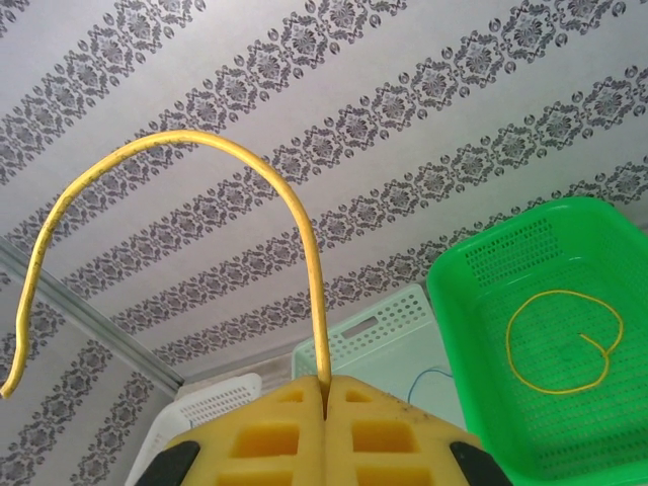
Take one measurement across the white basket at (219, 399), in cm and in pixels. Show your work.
Actual size ~ 25.5 cm
Edges: (138, 454), (251, 373)
Size in pixels = sqrt((251 - 138)**2 + (454 - 373)**2) = 139 px
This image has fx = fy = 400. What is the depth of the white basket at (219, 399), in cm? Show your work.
Depth = focal length * actual size / size in pixels = 400 * 25.5 / 139 = 73.4 cm
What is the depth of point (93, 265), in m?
0.82
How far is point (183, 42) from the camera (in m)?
0.53
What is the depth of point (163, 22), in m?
0.52
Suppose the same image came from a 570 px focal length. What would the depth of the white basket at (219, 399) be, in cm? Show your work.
Depth = focal length * actual size / size in pixels = 570 * 25.5 / 139 = 104.6 cm
